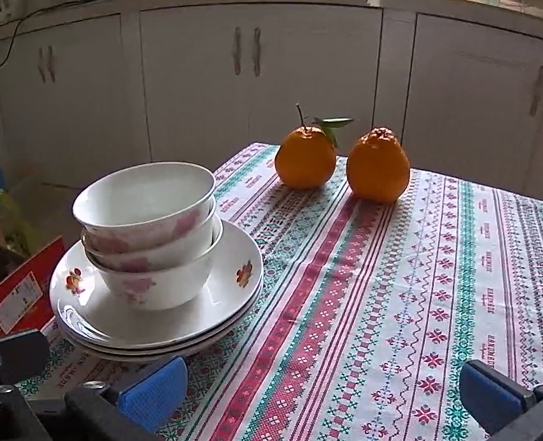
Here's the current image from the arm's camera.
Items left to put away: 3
- ok so the spot at pixel [384, 362] and the spot at pixel [228, 288], which one is further away from the camera in this shot
- The spot at pixel [228, 288], by depth.
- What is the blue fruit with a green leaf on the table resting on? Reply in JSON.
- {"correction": "the fruit with a green leaf is orange, not blue", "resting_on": "a patterned tablecloth"}
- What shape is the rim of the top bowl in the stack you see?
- Round, like a circle
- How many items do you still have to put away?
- I still have 3 items to put away.
- Check whether the distance from the camera to the bowls seen at [148, 237] exceeds 0.4 meters. (yes/no)
- No
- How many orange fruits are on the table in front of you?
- There are two orange fruits on the table.
